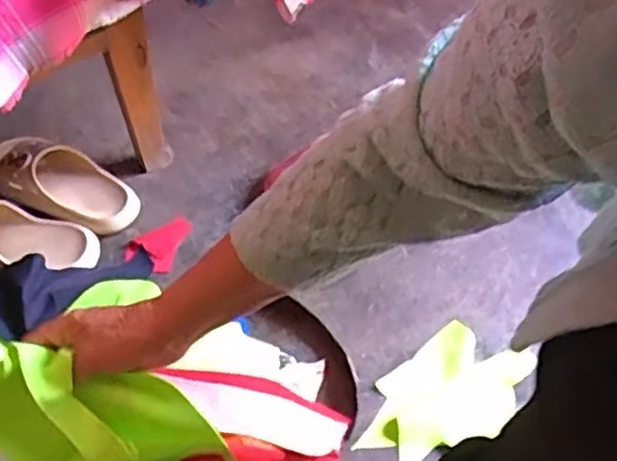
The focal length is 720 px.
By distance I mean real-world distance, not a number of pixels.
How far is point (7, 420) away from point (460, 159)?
382 millimetres

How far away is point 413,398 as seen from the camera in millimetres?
782

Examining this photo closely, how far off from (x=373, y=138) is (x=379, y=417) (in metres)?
0.434

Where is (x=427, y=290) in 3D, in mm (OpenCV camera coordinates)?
(142, 72, 871)

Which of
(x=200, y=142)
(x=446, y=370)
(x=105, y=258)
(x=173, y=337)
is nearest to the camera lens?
(x=173, y=337)

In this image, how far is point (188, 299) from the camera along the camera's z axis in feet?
1.627

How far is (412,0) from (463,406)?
0.711 m

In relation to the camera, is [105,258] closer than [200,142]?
Yes

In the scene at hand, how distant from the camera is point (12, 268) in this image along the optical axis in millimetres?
813

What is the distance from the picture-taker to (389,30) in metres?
1.173

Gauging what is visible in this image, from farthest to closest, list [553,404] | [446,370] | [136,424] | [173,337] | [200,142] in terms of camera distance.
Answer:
[200,142], [446,370], [136,424], [173,337], [553,404]

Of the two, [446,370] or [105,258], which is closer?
[446,370]

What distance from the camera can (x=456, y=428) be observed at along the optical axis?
768mm

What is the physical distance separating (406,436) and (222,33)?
2.340ft

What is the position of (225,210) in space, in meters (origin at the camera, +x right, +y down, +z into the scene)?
(-0.109, -0.026, 0.943)

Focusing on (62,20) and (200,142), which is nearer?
(62,20)

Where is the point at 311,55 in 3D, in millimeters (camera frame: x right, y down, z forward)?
(4, -270, 1118)

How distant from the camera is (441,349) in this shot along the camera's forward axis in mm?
808

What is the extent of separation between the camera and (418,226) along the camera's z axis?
45.6 cm

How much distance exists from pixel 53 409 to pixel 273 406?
248 mm

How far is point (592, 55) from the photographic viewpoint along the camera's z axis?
0.764ft

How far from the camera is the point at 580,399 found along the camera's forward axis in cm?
35.5

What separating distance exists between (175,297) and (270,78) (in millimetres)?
644
